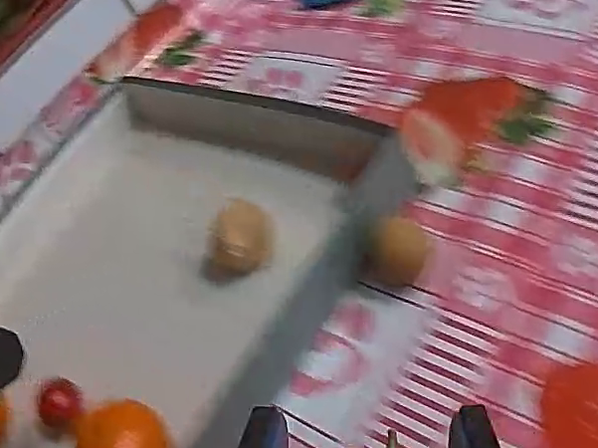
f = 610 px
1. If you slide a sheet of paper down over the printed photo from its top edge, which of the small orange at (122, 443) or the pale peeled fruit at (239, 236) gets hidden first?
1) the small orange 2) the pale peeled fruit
2) the pale peeled fruit
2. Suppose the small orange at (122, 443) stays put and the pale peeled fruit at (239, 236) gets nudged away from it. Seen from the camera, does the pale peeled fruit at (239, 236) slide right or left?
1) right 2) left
1) right
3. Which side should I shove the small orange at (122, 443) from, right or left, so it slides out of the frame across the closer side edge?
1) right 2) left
1) right
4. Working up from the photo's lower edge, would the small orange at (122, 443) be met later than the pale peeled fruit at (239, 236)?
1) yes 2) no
2) no
